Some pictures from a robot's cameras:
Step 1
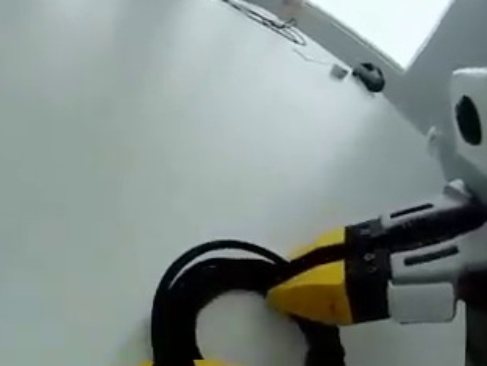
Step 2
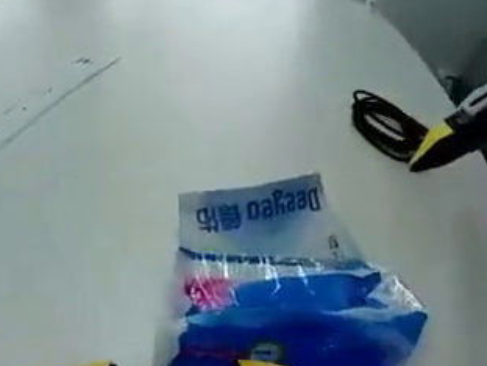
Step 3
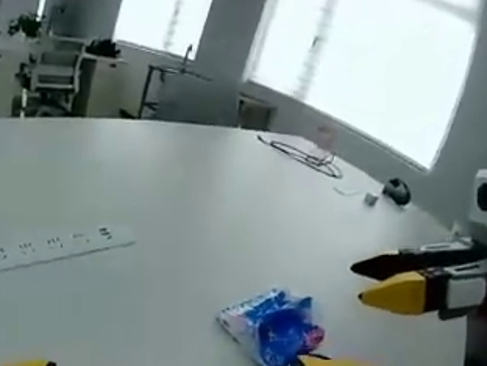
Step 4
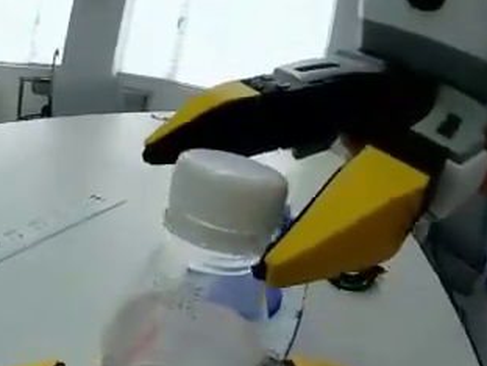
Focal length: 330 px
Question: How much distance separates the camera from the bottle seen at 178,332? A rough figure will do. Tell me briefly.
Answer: That's 8 cm.

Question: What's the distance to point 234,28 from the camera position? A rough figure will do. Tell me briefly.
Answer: Approximately 242 cm.

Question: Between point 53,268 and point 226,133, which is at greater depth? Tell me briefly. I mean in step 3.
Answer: My answer is point 226,133.

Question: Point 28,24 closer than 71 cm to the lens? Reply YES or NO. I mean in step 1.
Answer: YES

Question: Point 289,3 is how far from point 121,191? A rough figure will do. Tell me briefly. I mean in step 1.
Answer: About 161 cm, straight-line.

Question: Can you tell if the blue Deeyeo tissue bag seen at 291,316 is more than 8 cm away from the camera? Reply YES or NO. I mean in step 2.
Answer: YES

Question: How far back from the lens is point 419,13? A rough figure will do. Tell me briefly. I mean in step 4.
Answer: 12 cm, roughly.

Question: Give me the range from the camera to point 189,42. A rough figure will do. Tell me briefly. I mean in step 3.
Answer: About 326 cm.

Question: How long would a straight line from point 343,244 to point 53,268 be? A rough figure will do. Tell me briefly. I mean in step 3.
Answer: Straight line: 64 cm.

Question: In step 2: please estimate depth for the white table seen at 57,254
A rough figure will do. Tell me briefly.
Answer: 17 cm from the camera.

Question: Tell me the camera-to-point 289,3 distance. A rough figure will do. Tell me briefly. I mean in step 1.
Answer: Maybe 148 cm.

